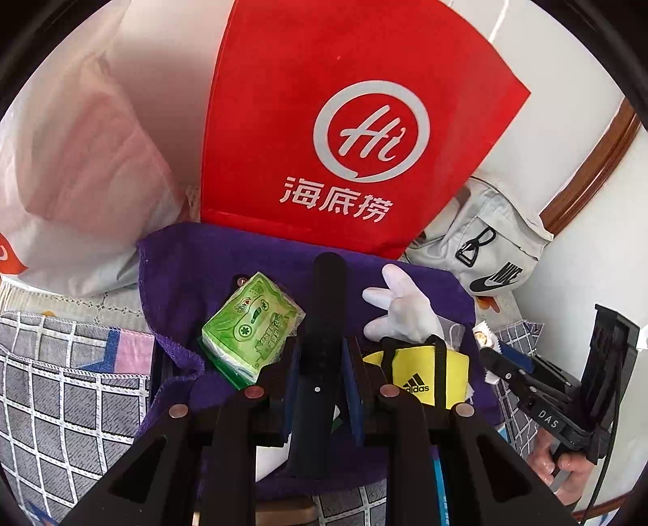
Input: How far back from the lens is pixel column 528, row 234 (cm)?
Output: approximately 28.8 cm
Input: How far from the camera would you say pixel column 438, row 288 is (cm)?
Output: approximately 29.4 cm
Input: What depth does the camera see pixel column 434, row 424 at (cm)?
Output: approximately 6.6 cm
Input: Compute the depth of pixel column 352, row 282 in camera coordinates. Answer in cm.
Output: approximately 26.3 cm
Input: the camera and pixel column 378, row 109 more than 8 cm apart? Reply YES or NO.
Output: YES
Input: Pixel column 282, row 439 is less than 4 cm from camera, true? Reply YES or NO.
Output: NO
